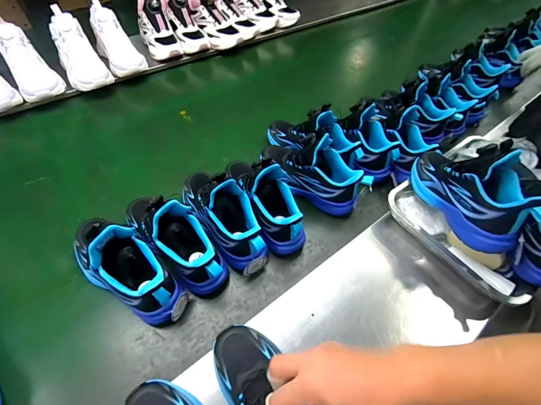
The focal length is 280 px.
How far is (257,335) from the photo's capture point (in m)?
0.389

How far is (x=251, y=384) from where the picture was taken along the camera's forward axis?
1.097 ft

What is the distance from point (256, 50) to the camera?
1122 millimetres

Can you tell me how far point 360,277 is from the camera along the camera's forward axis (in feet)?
1.640

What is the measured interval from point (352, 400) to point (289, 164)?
43.2 cm

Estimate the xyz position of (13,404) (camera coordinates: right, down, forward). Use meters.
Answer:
(-0.349, 0.274, 0.386)

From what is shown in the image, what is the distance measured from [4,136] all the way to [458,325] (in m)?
1.116

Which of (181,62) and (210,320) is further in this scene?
(181,62)

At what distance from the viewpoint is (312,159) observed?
0.532m

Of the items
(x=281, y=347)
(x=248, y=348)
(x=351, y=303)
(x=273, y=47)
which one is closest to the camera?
(x=248, y=348)

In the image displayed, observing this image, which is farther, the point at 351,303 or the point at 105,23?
the point at 105,23

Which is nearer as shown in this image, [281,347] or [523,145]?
[281,347]

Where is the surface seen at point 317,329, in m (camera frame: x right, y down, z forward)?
(0.073, 0.196, 0.440)

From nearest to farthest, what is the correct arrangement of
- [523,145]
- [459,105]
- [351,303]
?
[351,303] → [523,145] → [459,105]

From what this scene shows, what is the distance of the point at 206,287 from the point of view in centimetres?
46.7

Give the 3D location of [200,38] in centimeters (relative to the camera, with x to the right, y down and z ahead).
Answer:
(-22.7, -53.4, 92.6)

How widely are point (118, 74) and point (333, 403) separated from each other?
94.3 centimetres

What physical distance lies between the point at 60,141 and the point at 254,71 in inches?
26.67

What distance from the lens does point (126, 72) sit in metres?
0.809

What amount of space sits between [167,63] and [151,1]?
17.5 cm

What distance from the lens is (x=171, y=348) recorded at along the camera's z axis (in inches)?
16.99

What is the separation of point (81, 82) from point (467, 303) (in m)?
1.042

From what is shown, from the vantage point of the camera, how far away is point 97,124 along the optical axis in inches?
34.48
